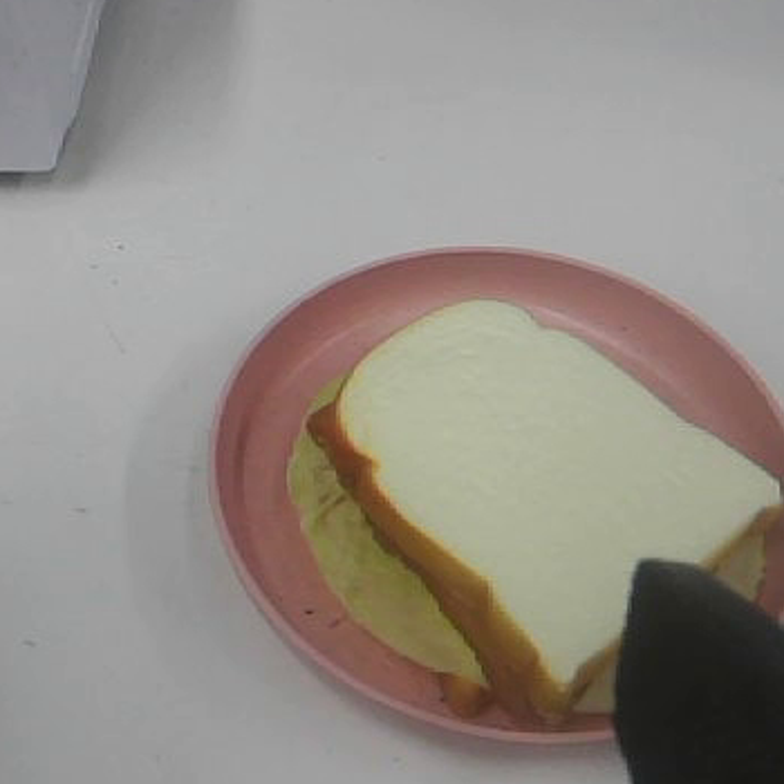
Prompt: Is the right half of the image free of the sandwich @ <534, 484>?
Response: no

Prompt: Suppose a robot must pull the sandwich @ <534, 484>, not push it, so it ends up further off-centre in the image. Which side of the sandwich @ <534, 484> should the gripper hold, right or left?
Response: right

